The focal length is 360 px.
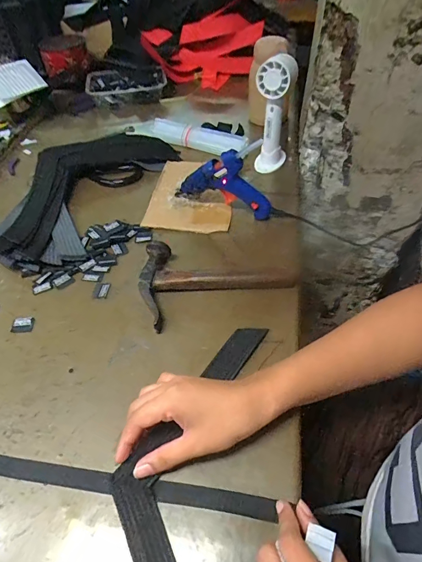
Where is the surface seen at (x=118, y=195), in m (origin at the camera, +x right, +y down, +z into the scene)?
(-0.153, -0.142, 0.604)

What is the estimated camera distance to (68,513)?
30.7 cm

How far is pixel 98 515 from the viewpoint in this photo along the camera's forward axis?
12.00 inches

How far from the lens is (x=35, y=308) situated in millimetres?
448

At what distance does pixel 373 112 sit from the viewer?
48.6 centimetres

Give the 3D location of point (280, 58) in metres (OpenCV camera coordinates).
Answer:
(0.100, -0.320, 0.523)

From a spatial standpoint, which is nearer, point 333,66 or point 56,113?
point 333,66

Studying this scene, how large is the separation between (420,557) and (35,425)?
0.34m

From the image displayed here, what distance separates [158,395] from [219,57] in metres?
0.81

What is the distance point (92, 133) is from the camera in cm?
76.4

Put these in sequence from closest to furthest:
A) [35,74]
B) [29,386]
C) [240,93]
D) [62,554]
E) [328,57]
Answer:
[62,554] < [29,386] < [328,57] < [35,74] < [240,93]

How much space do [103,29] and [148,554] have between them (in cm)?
112.6

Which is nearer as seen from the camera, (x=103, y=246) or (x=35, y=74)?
(x=103, y=246)

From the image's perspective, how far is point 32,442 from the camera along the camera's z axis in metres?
0.34

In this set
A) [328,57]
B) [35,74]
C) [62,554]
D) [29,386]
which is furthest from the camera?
[35,74]

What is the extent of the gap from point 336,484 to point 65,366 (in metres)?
0.36

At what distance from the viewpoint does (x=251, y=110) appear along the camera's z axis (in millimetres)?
748

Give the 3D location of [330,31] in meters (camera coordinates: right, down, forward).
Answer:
(0.149, -0.312, 0.454)

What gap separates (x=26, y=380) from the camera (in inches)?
15.27

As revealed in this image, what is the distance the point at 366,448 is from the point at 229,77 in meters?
0.83

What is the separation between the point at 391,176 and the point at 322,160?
11.2 cm

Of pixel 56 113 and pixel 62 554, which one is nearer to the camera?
pixel 62 554

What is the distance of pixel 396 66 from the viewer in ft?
1.45
